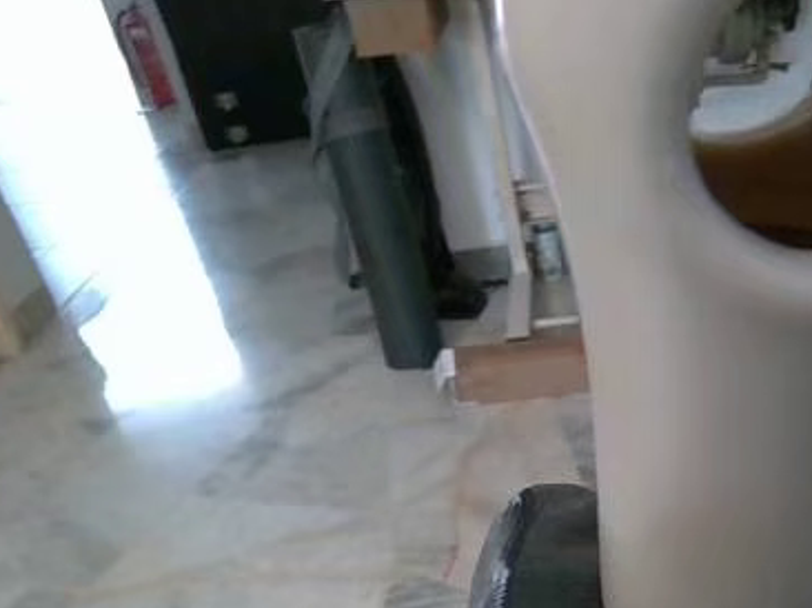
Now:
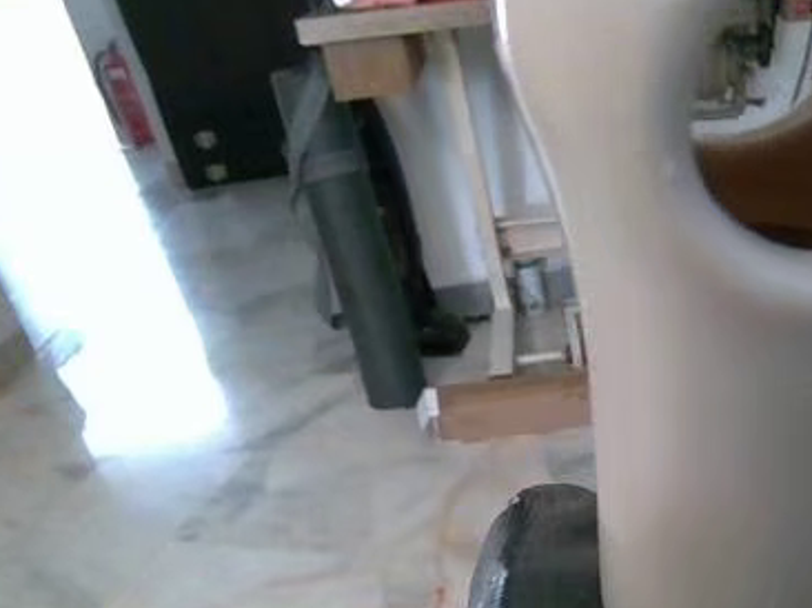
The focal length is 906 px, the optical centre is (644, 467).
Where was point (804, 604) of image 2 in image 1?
on the gripper
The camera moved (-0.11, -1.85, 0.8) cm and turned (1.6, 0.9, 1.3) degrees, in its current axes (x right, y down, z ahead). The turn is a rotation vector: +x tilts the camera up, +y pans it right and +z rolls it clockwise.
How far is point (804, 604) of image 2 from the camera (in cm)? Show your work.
Match in image 1: it moves with the camera, so can't triangulate
Depth ≈ 6.1 cm
